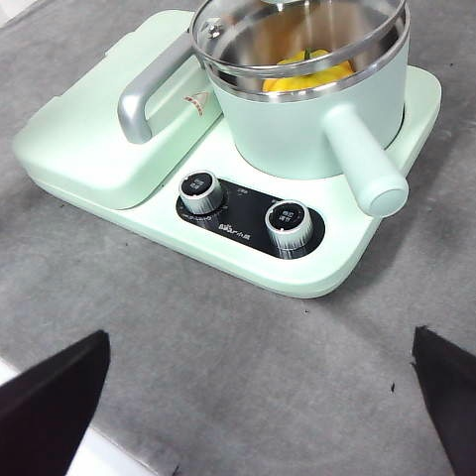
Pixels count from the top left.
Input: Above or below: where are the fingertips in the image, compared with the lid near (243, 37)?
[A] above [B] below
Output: B
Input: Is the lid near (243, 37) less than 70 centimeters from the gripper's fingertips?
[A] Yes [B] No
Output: A
